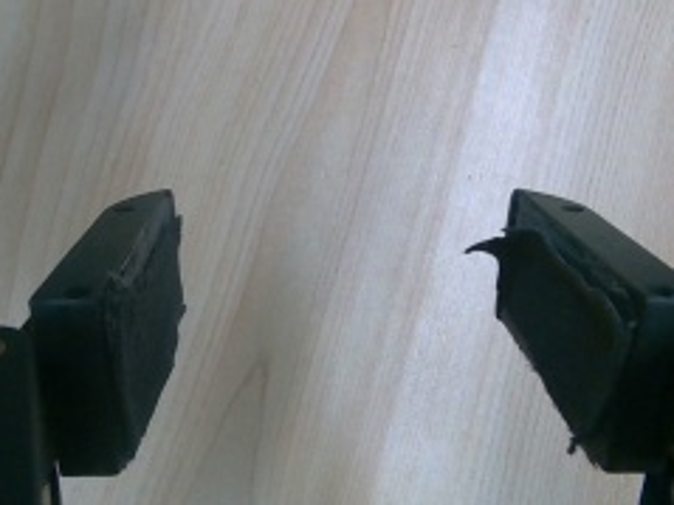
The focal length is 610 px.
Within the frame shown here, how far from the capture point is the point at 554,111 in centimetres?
20.5

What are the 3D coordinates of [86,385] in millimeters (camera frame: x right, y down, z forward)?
(-32, 17, 75)

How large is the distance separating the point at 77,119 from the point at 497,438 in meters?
0.16

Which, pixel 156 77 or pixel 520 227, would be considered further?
pixel 156 77

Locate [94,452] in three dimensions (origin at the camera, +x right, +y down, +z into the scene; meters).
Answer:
(-0.032, 0.026, 0.079)

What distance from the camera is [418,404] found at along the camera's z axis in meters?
0.19

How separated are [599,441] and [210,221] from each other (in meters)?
0.13

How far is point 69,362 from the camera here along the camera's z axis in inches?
2.91

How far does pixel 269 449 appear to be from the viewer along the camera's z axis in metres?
0.18

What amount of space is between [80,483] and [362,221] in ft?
0.38

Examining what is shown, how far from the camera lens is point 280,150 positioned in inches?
7.52

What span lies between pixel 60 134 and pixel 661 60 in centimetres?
19.8

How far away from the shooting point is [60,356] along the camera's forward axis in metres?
0.07

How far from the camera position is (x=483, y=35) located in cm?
20.4

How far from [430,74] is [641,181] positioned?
0.257ft

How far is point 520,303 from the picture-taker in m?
0.10

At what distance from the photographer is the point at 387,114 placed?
19.7 centimetres

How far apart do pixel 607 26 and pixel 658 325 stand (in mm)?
168

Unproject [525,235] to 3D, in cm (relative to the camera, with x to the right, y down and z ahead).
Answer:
(3.0, -0.3, 10.1)

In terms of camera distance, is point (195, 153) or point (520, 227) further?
point (195, 153)

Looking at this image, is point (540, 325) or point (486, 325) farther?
point (486, 325)
